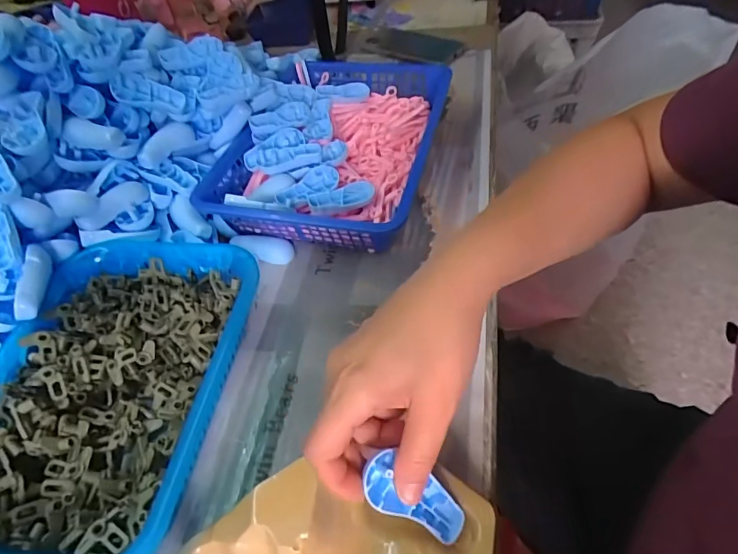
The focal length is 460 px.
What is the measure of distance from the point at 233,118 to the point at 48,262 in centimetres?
23.2

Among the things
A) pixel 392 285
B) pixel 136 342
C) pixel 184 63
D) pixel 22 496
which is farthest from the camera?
pixel 184 63

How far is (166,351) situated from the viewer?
1.264ft

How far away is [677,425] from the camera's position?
0.47m

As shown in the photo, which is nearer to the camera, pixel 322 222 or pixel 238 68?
pixel 322 222

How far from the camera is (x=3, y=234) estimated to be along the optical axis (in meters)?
0.38

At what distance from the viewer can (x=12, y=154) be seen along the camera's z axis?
15.42 inches

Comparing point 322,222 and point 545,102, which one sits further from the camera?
point 545,102

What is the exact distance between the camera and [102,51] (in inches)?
17.40

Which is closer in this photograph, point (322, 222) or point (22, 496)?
point (22, 496)

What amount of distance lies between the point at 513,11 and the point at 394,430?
1.45 meters

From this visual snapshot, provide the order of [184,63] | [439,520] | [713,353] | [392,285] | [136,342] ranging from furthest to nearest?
[713,353] > [184,63] > [392,285] > [136,342] > [439,520]

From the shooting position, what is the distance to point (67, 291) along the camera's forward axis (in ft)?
1.41

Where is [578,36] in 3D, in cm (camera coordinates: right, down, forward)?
(62.8, -72.2, 138.4)

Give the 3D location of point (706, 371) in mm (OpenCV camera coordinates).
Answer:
(772, 215, 1058)

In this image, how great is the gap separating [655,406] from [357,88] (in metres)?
0.50

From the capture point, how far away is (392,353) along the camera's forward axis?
9.15 inches

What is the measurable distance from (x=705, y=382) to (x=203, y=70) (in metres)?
1.18

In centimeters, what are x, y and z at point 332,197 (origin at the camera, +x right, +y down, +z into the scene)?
(-3.7, -8.0, 46.5)

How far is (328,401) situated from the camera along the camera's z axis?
23.7 cm

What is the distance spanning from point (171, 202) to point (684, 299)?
125.1 cm

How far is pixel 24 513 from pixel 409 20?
844 millimetres

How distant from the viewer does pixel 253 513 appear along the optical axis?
0.875 feet
